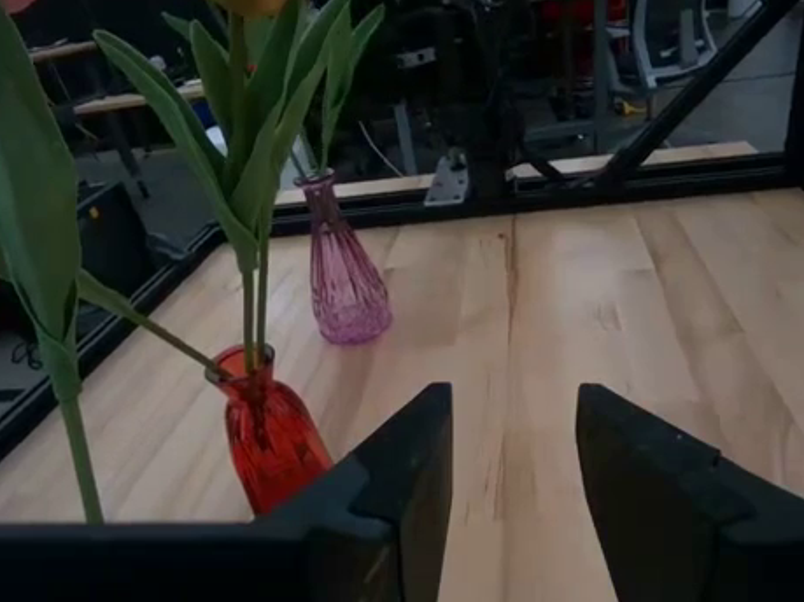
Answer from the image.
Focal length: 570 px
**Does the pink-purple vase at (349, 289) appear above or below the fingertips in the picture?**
Above

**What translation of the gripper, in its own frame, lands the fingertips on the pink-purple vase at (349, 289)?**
0.117 m to the left; 0.092 m down; 0.373 m forward

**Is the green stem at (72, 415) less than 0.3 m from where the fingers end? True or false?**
True

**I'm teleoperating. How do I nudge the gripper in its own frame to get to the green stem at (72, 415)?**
0.136 m to the left; 0.035 m down; 0.058 m forward

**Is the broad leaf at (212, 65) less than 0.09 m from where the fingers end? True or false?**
False

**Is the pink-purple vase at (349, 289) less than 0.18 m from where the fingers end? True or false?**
False

